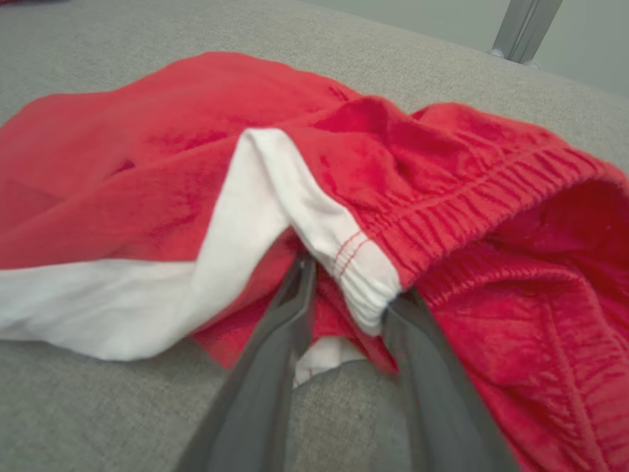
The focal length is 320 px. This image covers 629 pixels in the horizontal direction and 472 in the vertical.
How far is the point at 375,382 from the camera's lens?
114 millimetres

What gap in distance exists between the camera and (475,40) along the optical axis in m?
0.554

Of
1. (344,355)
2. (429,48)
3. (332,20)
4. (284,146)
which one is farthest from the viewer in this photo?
(332,20)

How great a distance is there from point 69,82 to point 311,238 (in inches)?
9.25

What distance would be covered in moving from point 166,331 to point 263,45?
23.1 centimetres

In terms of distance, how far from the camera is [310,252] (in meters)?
0.095

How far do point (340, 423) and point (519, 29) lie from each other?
670mm

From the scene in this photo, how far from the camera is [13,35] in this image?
10.40 inches

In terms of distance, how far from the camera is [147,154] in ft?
0.344

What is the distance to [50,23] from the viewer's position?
27.5 centimetres

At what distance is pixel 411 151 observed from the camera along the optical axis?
98 millimetres

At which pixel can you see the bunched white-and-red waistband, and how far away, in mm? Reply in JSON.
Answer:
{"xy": [354, 262], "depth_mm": 81}

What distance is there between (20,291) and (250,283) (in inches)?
2.93

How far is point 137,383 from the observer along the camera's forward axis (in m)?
0.118

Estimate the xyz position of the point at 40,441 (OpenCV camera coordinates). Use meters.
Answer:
(-0.094, 0.071, 0.112)

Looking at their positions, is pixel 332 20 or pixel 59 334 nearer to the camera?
pixel 59 334

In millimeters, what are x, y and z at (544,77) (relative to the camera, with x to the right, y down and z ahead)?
(200, -139, 263)

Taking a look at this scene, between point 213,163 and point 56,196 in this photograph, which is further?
point 56,196
